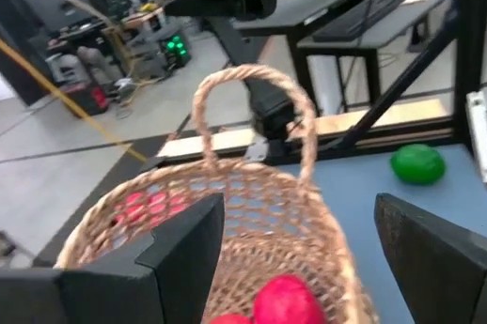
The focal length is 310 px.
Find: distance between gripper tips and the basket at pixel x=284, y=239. 13.3 in.
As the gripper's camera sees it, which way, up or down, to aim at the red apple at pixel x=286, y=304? Down.
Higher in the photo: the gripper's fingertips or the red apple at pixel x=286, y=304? The gripper's fingertips.
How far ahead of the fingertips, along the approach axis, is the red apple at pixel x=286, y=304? 6.3 in.
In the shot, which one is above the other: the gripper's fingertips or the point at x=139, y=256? The gripper's fingertips.
